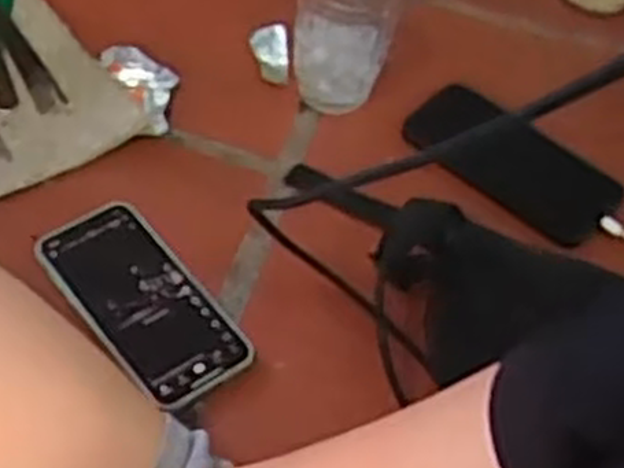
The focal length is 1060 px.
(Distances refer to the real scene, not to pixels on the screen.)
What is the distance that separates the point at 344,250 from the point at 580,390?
16.88 inches

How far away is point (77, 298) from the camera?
0.70m

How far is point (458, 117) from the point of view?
0.89 m

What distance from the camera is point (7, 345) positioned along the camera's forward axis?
18.96 inches

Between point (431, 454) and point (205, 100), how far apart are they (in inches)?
21.49

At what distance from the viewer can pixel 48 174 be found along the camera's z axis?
2.532 ft

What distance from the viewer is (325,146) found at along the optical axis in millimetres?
853

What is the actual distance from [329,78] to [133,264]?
22.9 centimetres

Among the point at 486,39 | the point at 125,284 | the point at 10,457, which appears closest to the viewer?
the point at 10,457

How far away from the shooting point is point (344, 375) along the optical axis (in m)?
0.73

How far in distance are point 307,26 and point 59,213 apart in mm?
244

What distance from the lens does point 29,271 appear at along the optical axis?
733mm

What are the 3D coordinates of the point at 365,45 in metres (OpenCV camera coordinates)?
(0.040, -0.144, 0.816)

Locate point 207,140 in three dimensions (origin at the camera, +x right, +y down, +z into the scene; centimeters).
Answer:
(-8.3, -7.4, 83.3)

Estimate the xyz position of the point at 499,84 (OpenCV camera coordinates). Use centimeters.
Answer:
(15.8, -12.8, 92.4)

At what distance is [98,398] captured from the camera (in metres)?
0.49

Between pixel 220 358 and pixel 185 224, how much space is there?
0.13 meters

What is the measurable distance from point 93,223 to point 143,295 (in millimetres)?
71

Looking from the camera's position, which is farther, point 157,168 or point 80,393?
point 157,168

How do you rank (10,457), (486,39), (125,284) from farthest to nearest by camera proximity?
(486,39) > (125,284) > (10,457)

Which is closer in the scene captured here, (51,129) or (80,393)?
(80,393)

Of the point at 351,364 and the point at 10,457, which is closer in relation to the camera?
the point at 10,457

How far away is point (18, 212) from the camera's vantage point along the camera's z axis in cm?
74.6
